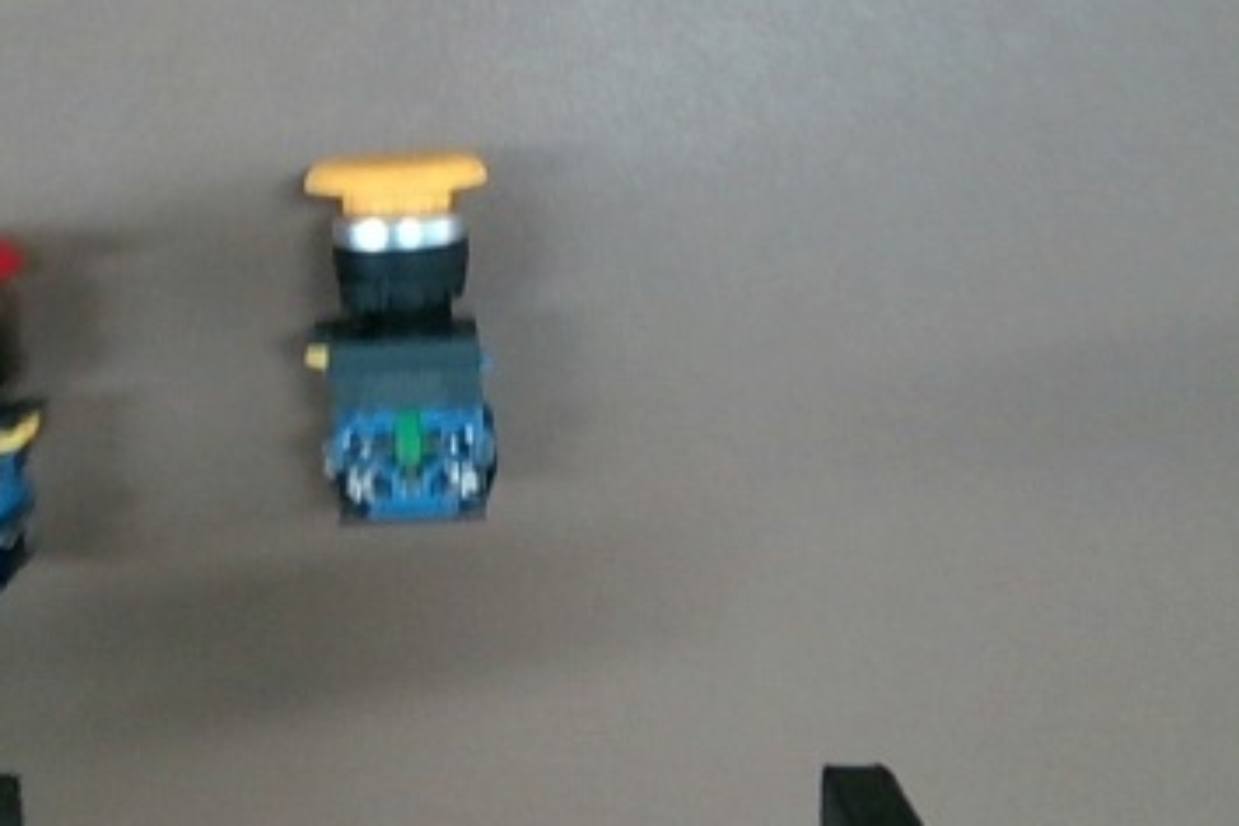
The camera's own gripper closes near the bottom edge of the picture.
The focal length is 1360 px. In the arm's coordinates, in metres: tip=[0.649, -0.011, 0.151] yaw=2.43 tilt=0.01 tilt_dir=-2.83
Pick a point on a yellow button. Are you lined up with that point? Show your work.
Yellow button: at (404, 351)
Where the gripper would land: (452, 514)
Gap right in the image ≈ -0.010 m
Gap up in the image ≈ 0.036 m
Image right, in the arm's axes = (cos(yaw), sin(yaw)) = (cos(2.43), sin(2.43)) = (-0.757, 0.653)
Image up, in the arm's axes = (-sin(yaw), cos(yaw)) = (-0.653, -0.757)
Move = gap right · image right + gap up · image up = -0.010 · (-0.757, 0.653) + 0.036 · (-0.653, -0.757) = (-0.016, -0.034) m
Goal = tip + move = (0.649, -0.011) + (-0.016, -0.034) = (0.633, -0.045) m
Distance to move = √((-0.016)² + (-0.034)²) = 0.038 m
Lined up (within 0.02 m)? 0.038 ≥ 0.02, so no
